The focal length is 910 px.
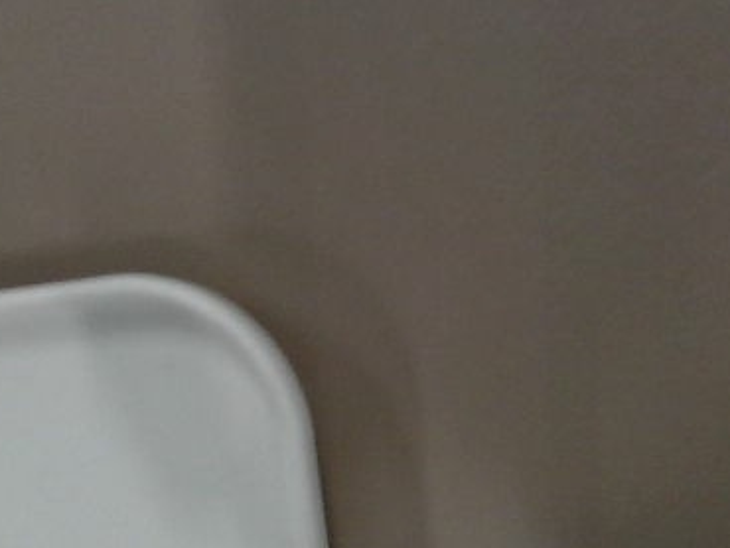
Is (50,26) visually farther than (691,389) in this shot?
Yes

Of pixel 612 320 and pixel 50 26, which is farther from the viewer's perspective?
pixel 50 26

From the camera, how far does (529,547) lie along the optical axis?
0.165 m

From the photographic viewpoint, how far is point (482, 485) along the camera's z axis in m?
0.167

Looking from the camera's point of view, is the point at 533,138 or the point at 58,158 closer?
the point at 533,138

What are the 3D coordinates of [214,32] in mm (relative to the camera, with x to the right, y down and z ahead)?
(-29, -46, 177)

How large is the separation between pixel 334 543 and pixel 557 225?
0.076 meters

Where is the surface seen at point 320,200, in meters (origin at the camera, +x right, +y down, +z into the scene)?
(-0.008, -0.014, 0.172)

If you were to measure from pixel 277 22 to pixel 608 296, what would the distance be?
0.079 metres

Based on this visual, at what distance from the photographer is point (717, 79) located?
0.484 feet

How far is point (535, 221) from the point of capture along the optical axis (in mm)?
159

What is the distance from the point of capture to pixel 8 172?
19.6 centimetres

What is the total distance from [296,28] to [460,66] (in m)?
0.032

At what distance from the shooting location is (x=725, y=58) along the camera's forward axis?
0.147 metres

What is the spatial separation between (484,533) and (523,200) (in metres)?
0.062

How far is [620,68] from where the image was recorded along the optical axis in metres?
0.152

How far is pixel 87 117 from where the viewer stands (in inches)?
7.39

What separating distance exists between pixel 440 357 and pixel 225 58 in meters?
0.070

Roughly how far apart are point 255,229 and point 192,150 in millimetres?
20

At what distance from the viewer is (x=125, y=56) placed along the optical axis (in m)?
0.184

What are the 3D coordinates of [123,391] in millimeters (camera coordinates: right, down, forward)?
(-50, 24, 188)
